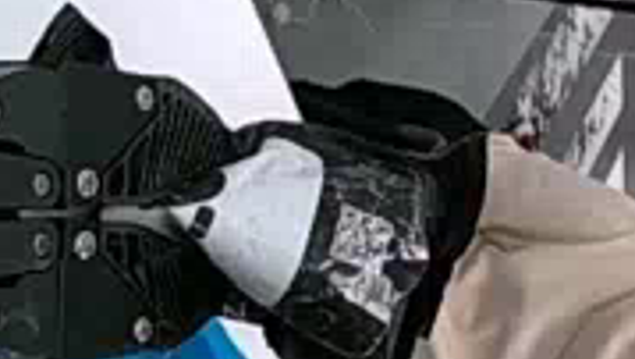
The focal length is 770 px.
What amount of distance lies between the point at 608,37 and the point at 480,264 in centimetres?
306.9

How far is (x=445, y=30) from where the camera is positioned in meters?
2.361

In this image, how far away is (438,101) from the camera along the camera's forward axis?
4.623ft

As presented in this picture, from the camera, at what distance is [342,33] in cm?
194.1

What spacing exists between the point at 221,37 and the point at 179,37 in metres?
0.037

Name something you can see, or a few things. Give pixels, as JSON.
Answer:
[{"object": "undelivered black packet", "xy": [363, 257]}]

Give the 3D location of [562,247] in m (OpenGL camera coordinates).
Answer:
(0.330, -0.091, -0.995)

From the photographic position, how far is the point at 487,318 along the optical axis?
1054mm

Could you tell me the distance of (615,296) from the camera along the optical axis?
3.100ft

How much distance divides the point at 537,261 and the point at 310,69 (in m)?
0.983

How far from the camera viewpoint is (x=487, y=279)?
3.470ft

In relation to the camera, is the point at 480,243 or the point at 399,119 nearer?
the point at 480,243

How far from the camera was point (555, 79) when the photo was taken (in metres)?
3.232

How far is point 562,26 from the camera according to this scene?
10.396ft

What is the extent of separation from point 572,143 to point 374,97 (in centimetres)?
251.1

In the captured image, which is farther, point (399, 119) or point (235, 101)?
point (399, 119)

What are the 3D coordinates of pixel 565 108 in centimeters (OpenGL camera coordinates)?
(115.0, 33.3, -343.7)
